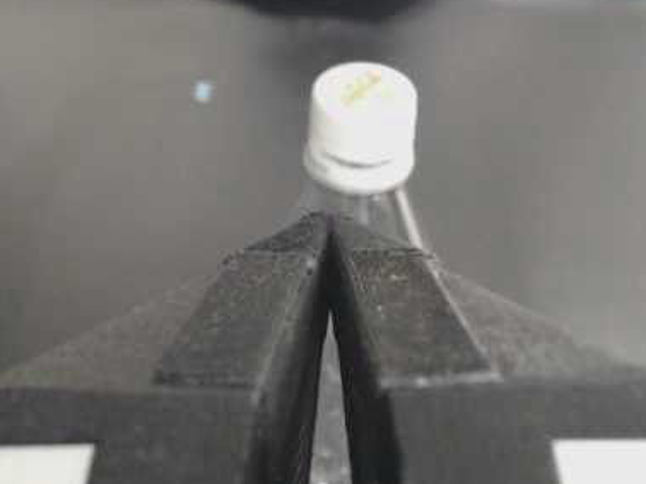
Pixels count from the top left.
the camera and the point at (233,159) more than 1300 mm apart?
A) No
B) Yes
A) No
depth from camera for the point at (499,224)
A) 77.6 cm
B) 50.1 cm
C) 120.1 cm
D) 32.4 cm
B) 50.1 cm
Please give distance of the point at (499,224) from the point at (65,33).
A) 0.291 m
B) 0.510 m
A) 0.291 m
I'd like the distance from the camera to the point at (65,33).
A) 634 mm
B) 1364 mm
A) 634 mm
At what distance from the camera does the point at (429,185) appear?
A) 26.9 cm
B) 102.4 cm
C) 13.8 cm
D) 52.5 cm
D) 52.5 cm
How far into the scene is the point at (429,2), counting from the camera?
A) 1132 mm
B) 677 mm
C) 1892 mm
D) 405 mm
B) 677 mm
